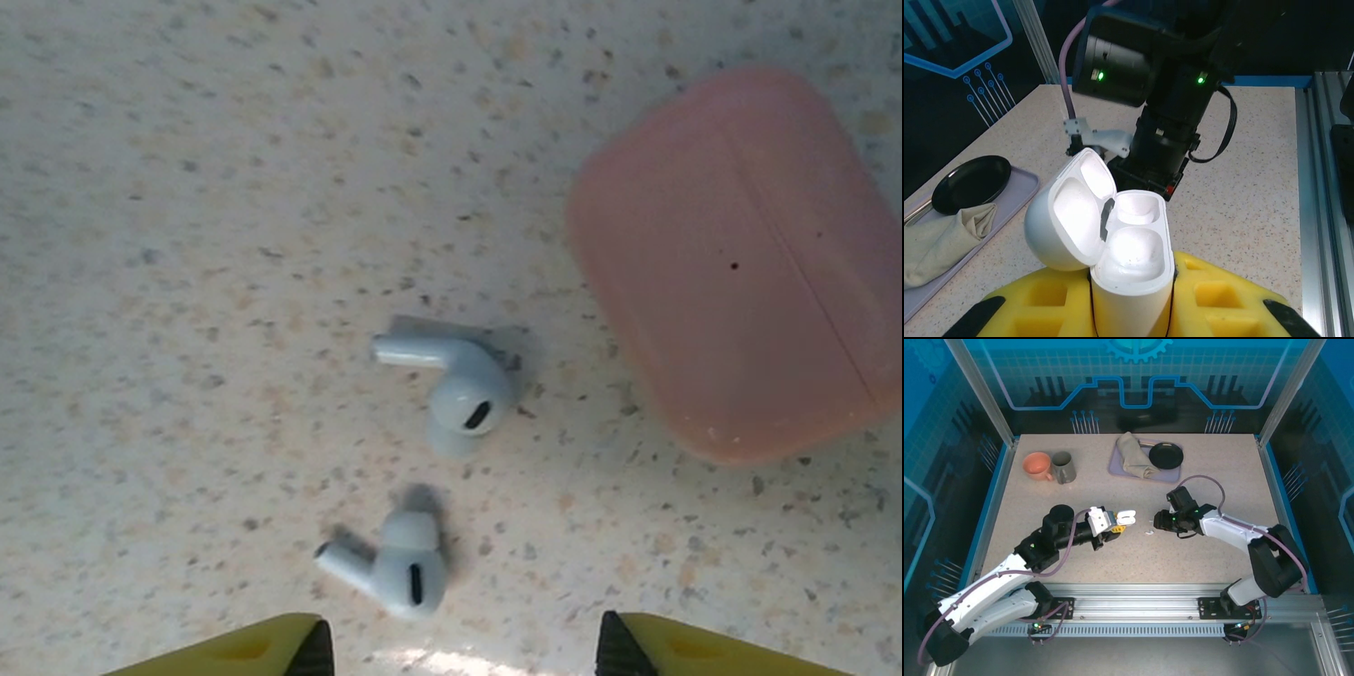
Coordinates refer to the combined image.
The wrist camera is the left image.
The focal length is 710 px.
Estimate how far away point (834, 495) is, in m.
0.121
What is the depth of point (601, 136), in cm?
13.3
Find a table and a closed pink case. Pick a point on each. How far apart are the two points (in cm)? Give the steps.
Table: at (145, 127), depth ≈ 18.0 cm
Closed pink case: at (754, 262), depth ≈ 10.4 cm
Gap across the image ≈ 13.2 cm
Depth gap = 18.0 − 10.4 = 7.6 cm
Distance = √(gap across the image² + depth gap²) = √(13.2² + 7.6²) = 15.2 cm
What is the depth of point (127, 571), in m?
0.195
